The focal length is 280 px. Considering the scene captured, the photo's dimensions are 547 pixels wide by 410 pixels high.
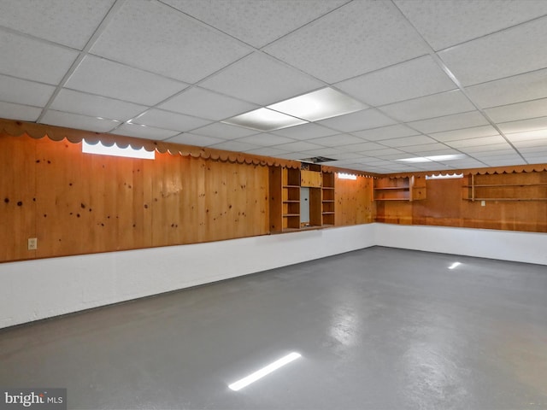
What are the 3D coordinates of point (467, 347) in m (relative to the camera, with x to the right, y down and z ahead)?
(1.76, 1.29, 2.57)

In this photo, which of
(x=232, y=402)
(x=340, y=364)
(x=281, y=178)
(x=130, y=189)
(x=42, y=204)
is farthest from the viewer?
(x=281, y=178)

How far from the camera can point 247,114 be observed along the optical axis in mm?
2697

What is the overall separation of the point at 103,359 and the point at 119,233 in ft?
5.76

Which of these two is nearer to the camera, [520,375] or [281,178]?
[520,375]

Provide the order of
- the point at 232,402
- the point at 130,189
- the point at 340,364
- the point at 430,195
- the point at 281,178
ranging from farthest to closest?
1. the point at 430,195
2. the point at 281,178
3. the point at 130,189
4. the point at 340,364
5. the point at 232,402

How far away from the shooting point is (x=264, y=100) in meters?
2.26

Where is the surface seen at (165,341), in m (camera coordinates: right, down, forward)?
(-1.02, 1.29, 2.68)

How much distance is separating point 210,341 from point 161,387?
27.3 inches

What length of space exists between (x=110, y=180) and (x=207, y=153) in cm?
135

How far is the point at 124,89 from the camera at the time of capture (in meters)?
2.03

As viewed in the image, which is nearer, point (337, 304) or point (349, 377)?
point (349, 377)

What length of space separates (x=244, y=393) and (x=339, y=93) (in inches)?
89.2

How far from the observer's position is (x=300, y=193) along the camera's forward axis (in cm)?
592

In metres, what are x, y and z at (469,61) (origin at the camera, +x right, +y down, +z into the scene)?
(1.13, -0.82, 1.62)

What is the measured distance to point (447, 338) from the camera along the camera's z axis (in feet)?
8.98

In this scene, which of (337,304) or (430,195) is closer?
(337,304)

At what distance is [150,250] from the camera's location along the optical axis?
3969 mm

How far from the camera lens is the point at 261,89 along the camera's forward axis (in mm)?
2041

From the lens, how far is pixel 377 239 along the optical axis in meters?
8.49

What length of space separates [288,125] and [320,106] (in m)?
0.66

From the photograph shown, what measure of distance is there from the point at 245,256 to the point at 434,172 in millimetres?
5483

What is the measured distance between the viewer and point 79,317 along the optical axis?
3.23m
